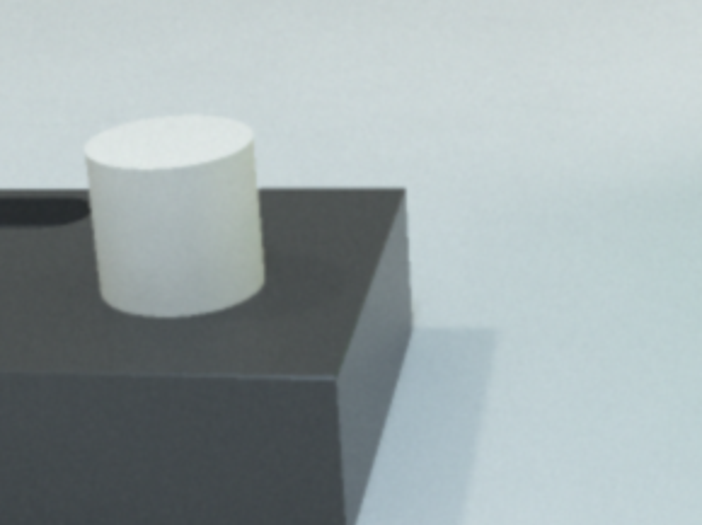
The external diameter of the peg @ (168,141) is 3.4 centimetres.
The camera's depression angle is 22°.
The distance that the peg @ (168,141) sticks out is 3.1 centimetres.
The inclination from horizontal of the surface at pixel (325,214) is 0°.
